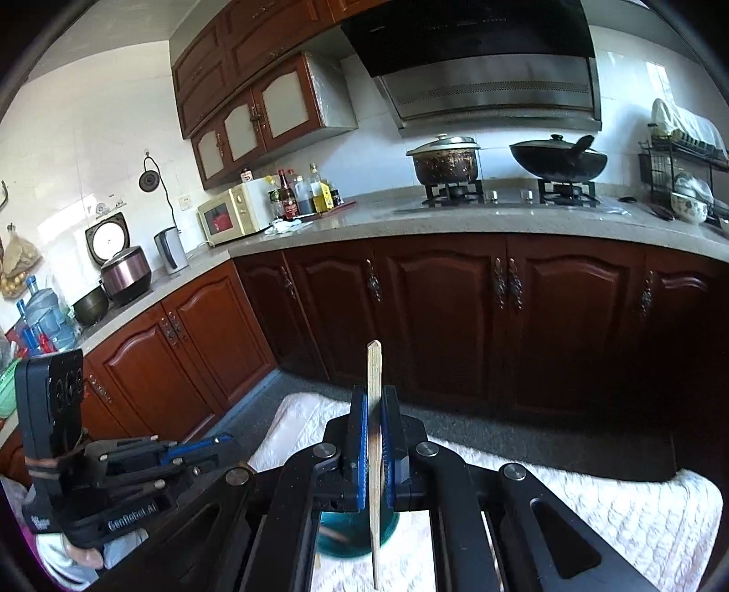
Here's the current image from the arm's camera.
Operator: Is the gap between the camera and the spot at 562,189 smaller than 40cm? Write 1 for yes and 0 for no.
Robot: 0
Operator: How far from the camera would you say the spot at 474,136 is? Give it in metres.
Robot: 0.919m.
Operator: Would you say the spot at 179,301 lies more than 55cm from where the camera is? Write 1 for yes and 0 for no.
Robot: 1
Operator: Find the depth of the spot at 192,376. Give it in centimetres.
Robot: 111.4cm.
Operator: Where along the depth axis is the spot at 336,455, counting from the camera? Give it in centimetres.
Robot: 7.5cm.
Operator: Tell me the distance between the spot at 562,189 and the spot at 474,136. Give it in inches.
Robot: 18.5in.
